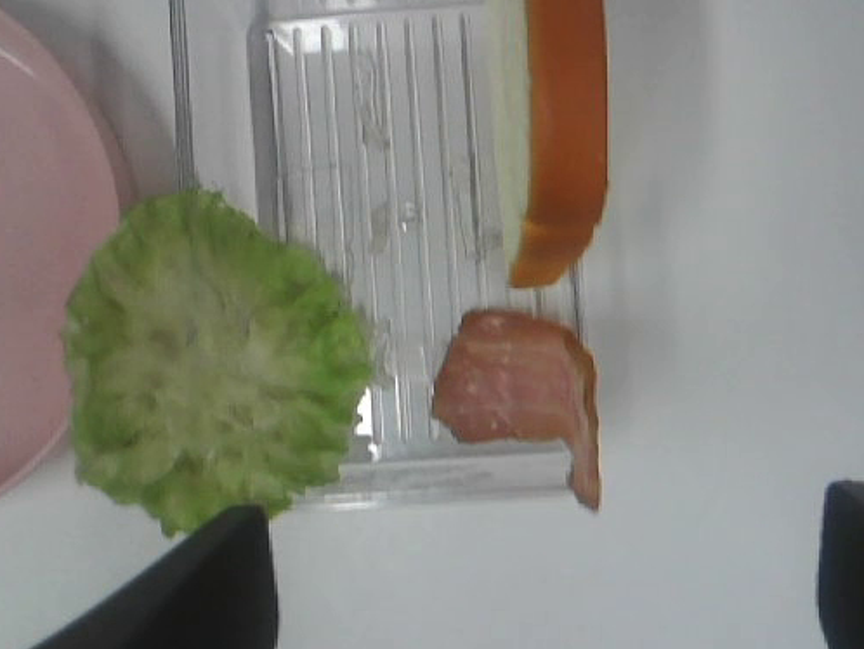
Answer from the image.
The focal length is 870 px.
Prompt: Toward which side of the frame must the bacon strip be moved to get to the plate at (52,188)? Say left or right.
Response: left

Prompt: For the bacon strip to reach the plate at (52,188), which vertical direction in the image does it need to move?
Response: up

